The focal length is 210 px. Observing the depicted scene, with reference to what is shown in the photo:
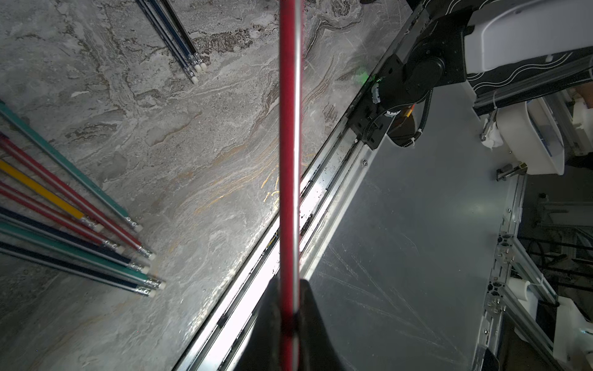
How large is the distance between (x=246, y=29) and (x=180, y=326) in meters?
0.36

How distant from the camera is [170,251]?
0.22 m

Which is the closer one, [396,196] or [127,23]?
[127,23]

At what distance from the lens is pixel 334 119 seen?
343 mm

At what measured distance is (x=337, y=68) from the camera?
1.178ft

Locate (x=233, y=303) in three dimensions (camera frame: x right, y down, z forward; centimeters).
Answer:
(-6.8, 14.2, 24.5)

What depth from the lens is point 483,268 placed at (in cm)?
47.0

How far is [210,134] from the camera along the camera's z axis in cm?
25.6

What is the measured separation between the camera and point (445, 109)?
1.572ft

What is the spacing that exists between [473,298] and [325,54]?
1.816ft

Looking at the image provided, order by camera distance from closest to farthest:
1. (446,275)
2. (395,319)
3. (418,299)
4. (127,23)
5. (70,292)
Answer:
(70,292) < (127,23) < (395,319) < (418,299) < (446,275)

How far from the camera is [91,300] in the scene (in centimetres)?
19.3

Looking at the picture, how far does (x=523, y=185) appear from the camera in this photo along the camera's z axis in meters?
0.60

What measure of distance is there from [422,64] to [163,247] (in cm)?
38.4

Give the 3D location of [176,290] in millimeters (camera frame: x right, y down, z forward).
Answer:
(-123, 115, 222)

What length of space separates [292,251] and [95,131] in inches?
9.79

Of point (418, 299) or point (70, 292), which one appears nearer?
point (70, 292)

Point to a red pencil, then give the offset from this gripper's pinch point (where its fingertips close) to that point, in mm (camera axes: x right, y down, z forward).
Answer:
(288, 154), offset (-1, -57, -27)
